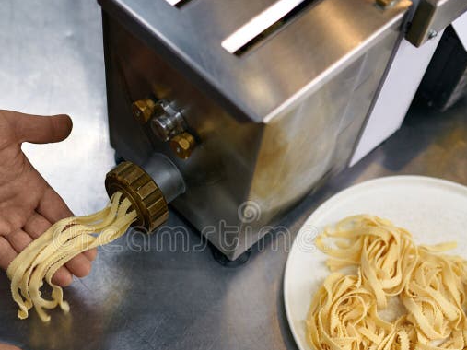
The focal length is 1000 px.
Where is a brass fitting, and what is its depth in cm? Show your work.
Position in the image: (139, 194)
Endpoints: (116, 167), (162, 223)
Span in the image = √((162 − 116)² + (223 − 167)²) = 72 px
Physical span ≈ 6.0 cm
Depth = focal length × physical span ÷ span in the image = 1000 × 6.0 ÷ 72 = 83.3 cm
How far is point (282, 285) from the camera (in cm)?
89.3
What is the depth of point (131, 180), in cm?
82.2
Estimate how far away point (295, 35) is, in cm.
74.3
